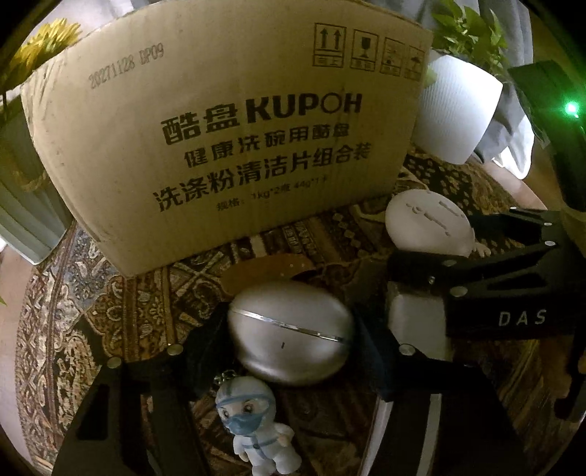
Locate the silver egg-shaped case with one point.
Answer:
(289,337)

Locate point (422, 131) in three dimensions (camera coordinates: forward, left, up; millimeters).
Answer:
(246, -187, 165)

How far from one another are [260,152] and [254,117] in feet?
0.065

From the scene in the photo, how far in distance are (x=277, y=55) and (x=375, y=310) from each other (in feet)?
0.461

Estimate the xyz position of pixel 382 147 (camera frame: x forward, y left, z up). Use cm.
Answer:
(13.6, -6.4, 7.0)

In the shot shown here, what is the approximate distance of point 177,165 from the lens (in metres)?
0.091

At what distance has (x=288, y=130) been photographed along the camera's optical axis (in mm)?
102

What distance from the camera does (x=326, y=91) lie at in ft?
0.297

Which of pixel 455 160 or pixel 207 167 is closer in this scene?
pixel 207 167

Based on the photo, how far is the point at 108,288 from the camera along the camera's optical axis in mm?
128

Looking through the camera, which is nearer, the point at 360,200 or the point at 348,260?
the point at 348,260

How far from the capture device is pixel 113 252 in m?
0.107

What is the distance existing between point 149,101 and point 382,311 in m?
0.158

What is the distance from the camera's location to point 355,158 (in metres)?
0.135

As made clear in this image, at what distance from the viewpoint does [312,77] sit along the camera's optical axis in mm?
82

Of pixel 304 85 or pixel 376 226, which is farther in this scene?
pixel 376 226

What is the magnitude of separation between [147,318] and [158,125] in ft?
0.365

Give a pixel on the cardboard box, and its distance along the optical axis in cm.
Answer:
[220, 147], 9.4 cm

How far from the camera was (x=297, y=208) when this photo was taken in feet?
0.497
